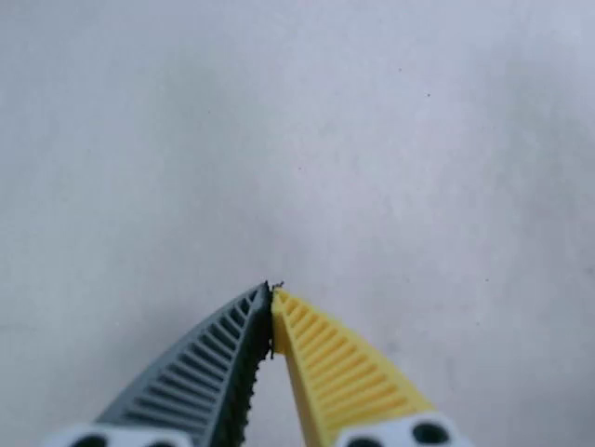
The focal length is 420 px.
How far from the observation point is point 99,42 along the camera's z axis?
22.7 centimetres

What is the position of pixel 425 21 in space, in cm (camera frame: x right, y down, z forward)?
(6.2, -9.9, 20.6)

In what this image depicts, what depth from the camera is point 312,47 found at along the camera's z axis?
8.27 inches

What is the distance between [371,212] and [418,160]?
0.031 meters

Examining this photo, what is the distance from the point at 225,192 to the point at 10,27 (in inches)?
6.75

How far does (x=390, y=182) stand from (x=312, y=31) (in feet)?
0.300

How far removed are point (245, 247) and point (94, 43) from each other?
14.5 cm

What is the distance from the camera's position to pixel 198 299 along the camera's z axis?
0.179m

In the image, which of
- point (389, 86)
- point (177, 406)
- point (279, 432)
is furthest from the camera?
point (389, 86)

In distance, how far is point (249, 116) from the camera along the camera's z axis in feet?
0.661

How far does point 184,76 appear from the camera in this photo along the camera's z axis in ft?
0.698

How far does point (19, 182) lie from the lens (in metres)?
0.208

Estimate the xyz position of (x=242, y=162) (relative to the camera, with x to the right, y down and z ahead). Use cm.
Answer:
(-2.6, -2.9, 19.5)

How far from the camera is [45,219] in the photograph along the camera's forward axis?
0.657 feet

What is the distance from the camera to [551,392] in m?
0.150

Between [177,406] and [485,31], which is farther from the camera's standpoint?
[485,31]

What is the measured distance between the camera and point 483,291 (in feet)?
0.535

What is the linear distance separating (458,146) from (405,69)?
0.153 ft

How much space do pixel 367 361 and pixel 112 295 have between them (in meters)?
0.131

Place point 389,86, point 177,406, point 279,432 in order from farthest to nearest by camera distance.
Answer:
point 389,86
point 279,432
point 177,406

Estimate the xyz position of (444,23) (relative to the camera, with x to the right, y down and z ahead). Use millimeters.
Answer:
(71, -97, 204)

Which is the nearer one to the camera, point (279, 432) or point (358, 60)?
point (279, 432)
